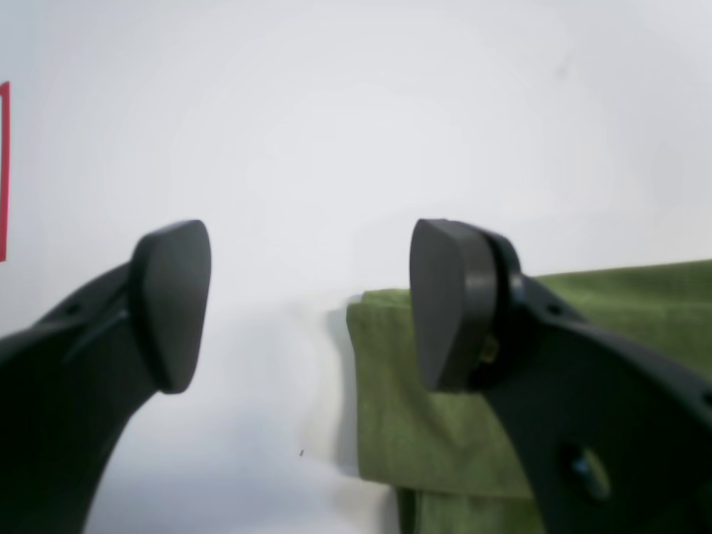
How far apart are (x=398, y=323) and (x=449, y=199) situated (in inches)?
2.84

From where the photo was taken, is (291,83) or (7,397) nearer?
(7,397)

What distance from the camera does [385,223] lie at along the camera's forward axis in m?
0.227

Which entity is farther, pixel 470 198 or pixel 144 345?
pixel 470 198

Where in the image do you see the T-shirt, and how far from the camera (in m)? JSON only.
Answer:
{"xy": [387, 386], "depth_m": 0.199}

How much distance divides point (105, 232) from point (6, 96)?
177mm

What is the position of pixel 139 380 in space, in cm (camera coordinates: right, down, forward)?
(-4.5, 2.4, 8.0)

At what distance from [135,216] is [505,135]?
0.236 m

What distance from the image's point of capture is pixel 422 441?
189 mm

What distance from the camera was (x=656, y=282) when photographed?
17.4 centimetres

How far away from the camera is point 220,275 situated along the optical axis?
243mm

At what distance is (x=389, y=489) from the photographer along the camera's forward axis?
20.3cm

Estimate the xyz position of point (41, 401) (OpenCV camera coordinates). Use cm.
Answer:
(-4.9, 2.1, 5.8)

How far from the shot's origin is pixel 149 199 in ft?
0.871

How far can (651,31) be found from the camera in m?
0.200

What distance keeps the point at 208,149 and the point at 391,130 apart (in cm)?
12.1

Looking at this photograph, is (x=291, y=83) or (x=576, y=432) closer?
(x=576, y=432)

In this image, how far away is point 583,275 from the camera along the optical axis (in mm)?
186
